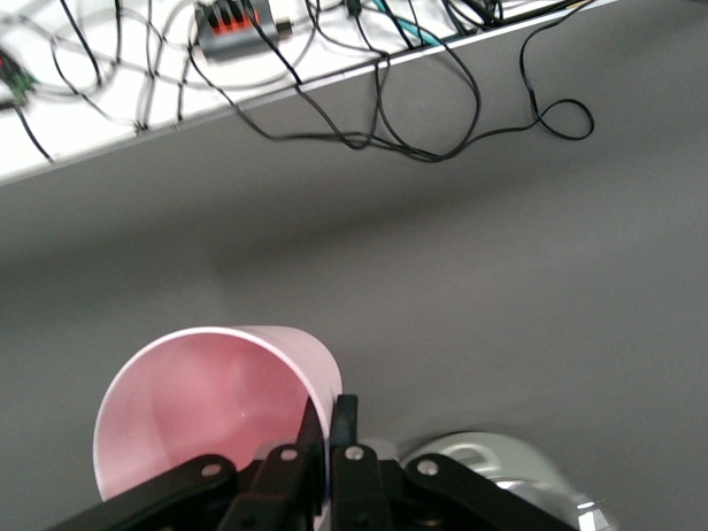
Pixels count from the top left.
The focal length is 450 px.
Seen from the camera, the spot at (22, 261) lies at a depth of 22 inches.
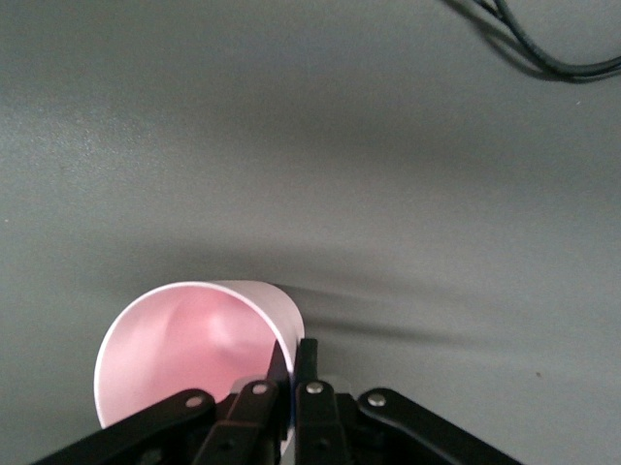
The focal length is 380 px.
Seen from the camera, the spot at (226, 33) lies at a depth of 8 inches.
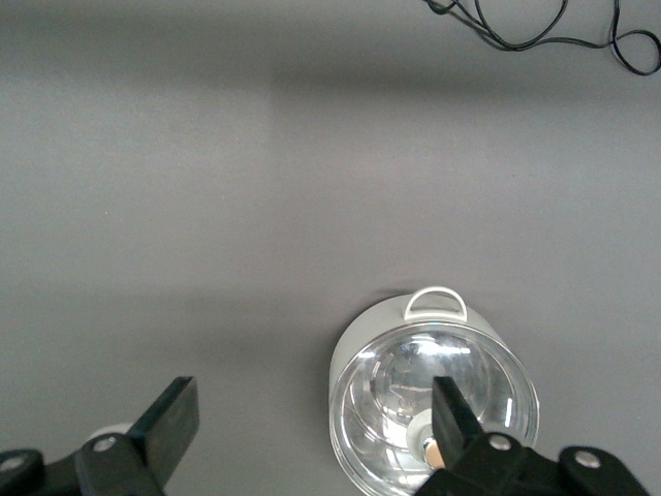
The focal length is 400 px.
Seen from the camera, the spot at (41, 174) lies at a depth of 22 inches.
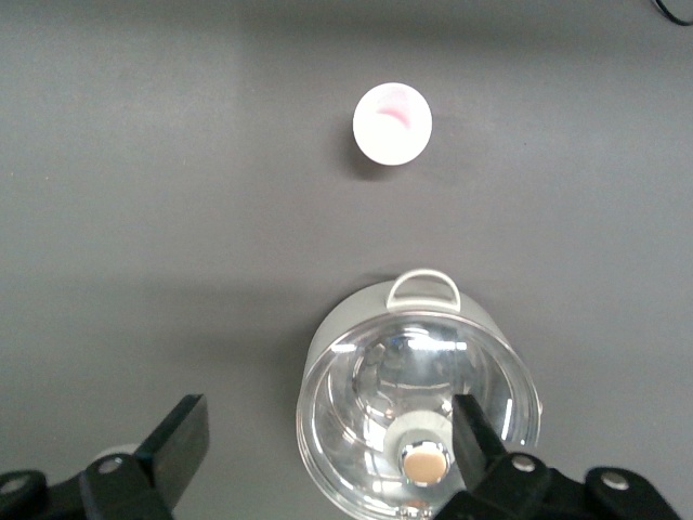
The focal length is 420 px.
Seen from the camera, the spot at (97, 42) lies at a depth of 19 inches.
